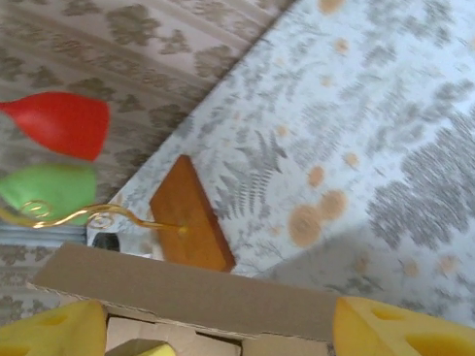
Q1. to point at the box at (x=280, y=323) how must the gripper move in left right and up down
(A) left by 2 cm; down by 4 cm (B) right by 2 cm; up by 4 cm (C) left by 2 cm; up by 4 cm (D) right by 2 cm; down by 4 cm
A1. D

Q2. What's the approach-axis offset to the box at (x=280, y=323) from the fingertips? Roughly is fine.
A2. 4 cm

